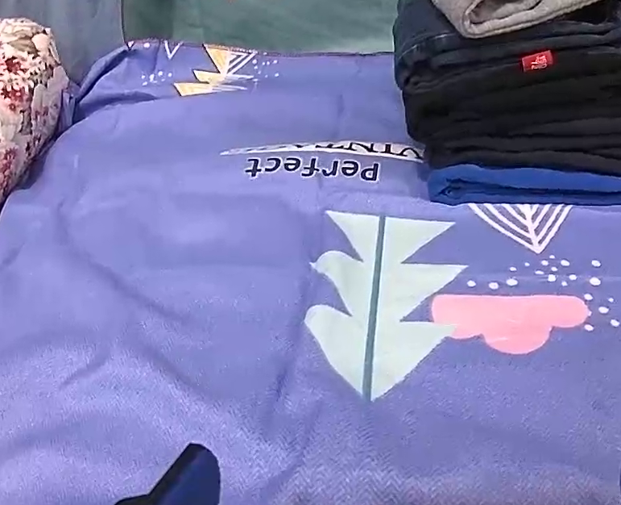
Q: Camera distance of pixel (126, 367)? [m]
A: 0.250 metres
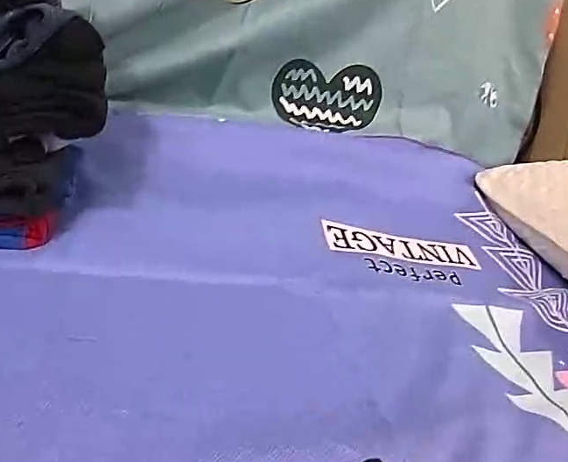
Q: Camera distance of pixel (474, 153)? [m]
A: 0.759 metres
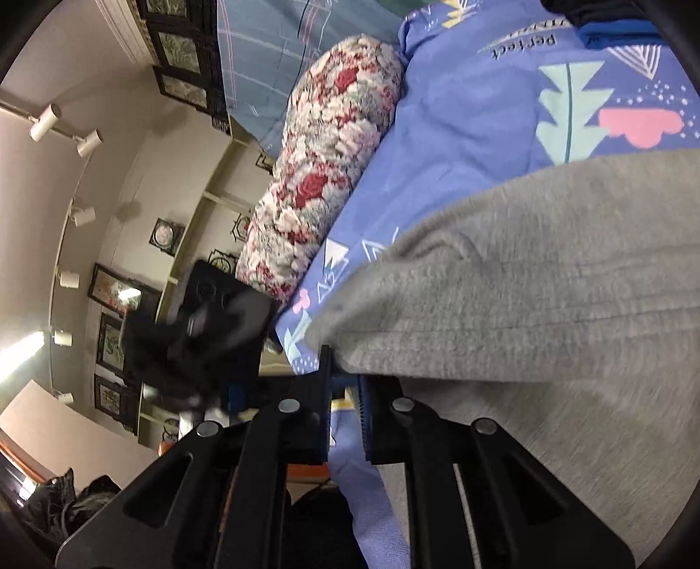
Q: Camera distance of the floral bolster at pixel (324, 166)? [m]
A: 0.507 metres
